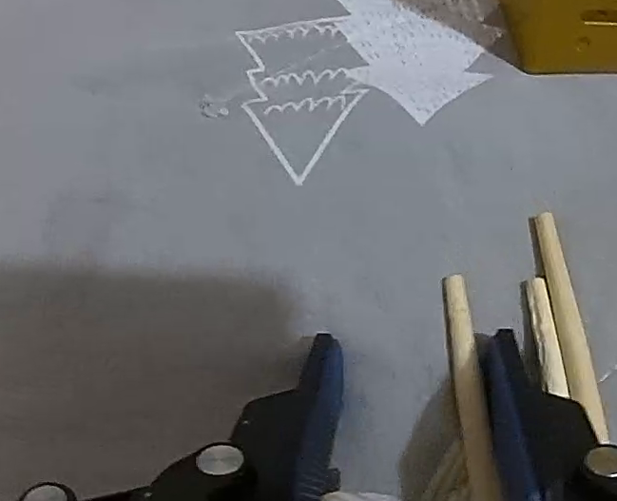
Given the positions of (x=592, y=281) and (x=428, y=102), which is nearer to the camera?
(x=592, y=281)

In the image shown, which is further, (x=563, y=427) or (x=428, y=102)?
(x=428, y=102)

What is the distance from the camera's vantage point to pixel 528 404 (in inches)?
3.56

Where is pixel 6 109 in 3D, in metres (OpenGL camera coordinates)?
(-0.106, 0.045, -0.179)

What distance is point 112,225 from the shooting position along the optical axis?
0.15m

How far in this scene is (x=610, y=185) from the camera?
136 millimetres

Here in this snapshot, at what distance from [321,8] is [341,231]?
8.5 centimetres

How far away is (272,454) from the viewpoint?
3.36 inches

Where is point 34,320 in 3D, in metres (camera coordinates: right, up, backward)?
(-0.071, -0.019, -0.139)

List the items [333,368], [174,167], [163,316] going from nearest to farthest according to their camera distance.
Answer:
[333,368]
[163,316]
[174,167]

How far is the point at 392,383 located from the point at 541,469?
0.05 meters

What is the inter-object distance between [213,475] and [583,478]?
52mm

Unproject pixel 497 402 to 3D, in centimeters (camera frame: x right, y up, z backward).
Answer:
(3.5, -2.9, -10.4)

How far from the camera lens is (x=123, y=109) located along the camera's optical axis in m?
0.17

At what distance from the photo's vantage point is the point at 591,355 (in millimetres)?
116

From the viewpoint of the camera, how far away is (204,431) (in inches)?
4.76

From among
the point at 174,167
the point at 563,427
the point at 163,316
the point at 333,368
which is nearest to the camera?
the point at 563,427

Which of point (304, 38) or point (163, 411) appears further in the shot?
point (304, 38)

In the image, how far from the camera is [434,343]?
123 millimetres

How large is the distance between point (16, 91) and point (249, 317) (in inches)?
4.89

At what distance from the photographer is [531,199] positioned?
138 millimetres

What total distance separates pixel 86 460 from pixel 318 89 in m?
0.12

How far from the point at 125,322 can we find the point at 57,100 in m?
0.09
